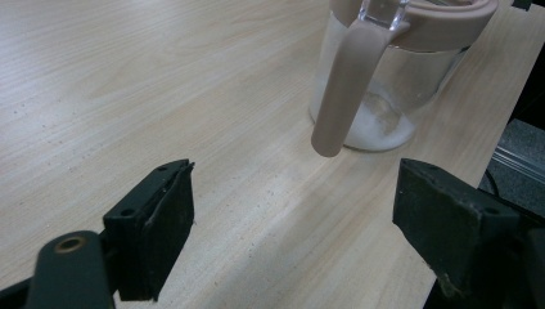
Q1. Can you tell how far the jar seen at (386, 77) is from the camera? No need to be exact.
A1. 147 millimeters.

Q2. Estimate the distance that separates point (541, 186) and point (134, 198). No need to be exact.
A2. 1325 millimeters.

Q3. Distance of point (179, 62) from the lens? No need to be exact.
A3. 238 millimeters.

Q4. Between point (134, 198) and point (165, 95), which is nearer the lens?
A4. Point (134, 198).

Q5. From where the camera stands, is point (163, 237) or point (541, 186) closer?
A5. Point (163, 237).

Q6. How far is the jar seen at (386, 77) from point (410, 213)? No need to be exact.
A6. 85 millimeters.

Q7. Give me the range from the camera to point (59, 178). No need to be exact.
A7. 158 millimeters.

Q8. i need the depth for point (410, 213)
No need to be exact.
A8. 88 millimeters.

